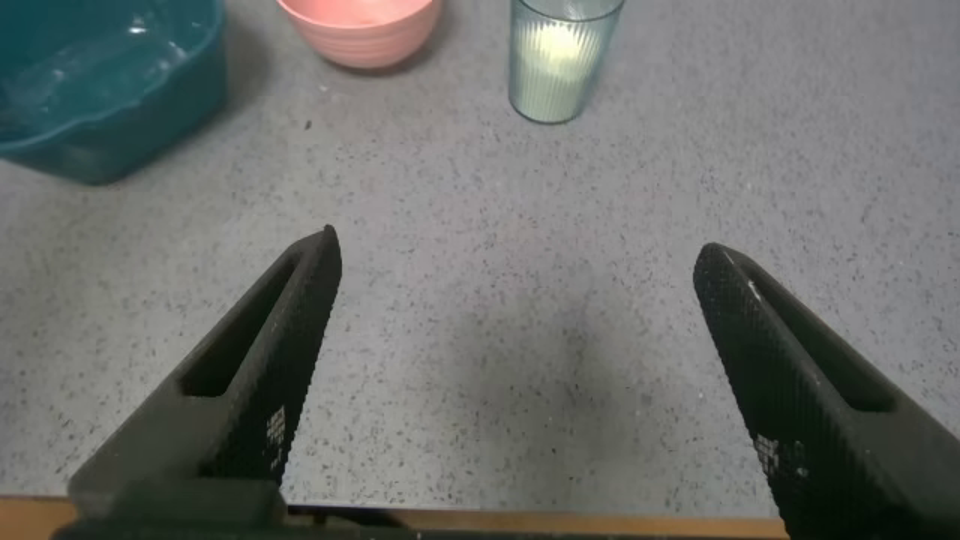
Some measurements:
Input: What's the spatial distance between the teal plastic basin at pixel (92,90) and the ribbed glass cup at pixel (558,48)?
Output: 406 mm
